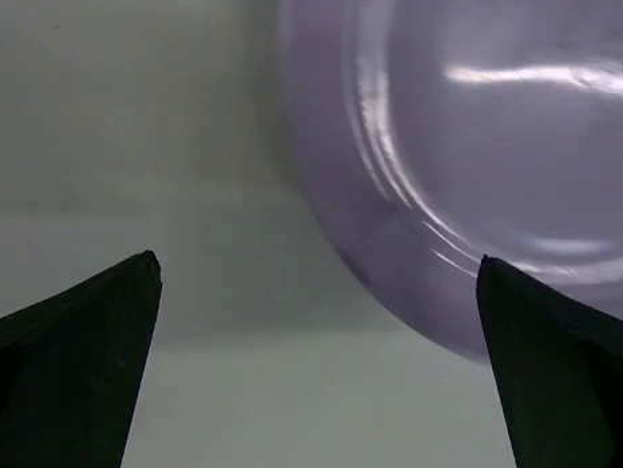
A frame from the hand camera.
Prompt: Find the distance between pixel x=172, y=94 and the camera. Report lengths in centimeters.
Response: 16.1 centimeters.

Prompt: What's the camera depth reading for the lavender plate @ x=557, y=80? Report lengths in centimeters.
Response: 15.6 centimeters.

Prompt: Has pixel x=141, y=45 got more than 30 centimeters of space between it and the camera? Yes or no?
Response: No.

